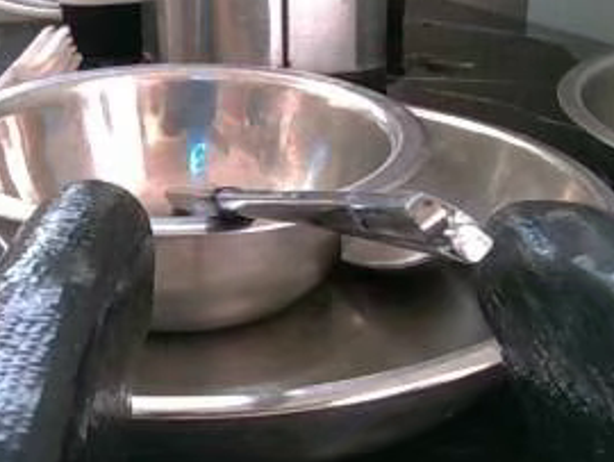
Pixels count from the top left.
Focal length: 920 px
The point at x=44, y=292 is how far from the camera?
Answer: ~0.072 metres.
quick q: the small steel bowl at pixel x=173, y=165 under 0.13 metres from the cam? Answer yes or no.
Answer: No.
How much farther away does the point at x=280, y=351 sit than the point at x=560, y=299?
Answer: ~0.137 metres.
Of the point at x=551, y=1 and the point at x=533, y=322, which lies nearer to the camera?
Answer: The point at x=533, y=322.
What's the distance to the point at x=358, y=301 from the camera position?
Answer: ~0.241 metres.
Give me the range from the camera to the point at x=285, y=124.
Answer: ~0.265 metres.
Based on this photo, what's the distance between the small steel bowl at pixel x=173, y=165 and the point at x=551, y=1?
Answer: ~0.465 metres.
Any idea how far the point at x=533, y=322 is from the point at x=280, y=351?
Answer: ~0.136 metres.
